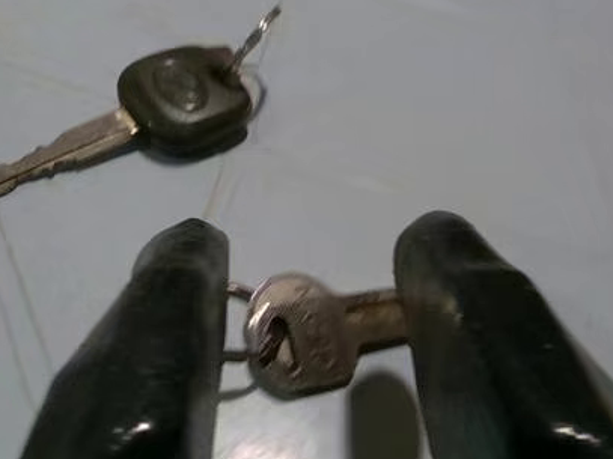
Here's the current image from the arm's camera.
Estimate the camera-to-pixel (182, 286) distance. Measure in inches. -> Approx. 3.2 inches.
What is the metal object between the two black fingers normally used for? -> Opening a lock
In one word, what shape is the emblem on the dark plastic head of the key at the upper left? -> Oval
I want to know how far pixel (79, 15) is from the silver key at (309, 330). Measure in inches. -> Approx. 5.3 inches.
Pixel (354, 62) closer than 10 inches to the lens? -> Yes.
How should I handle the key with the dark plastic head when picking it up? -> Grip gently, without bending the blade
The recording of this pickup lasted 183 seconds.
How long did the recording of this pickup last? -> 183 seconds
